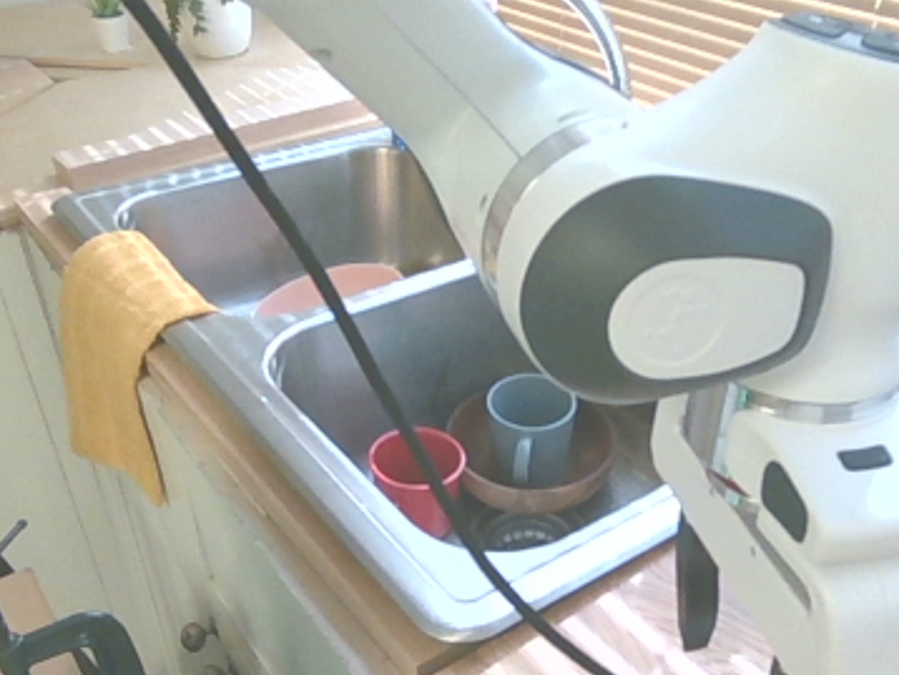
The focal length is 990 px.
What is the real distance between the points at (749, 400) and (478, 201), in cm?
13.2
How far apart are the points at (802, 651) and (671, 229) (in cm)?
19.9
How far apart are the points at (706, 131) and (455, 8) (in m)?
0.116
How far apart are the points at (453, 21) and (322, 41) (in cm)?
5.1
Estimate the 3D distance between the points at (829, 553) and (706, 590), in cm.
18.7
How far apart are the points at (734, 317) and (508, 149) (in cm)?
10.7
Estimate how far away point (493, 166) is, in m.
0.371
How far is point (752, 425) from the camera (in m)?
0.392
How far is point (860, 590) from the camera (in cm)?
37.3
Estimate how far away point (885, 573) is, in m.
0.376
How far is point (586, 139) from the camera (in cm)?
33.9
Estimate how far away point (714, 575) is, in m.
0.540
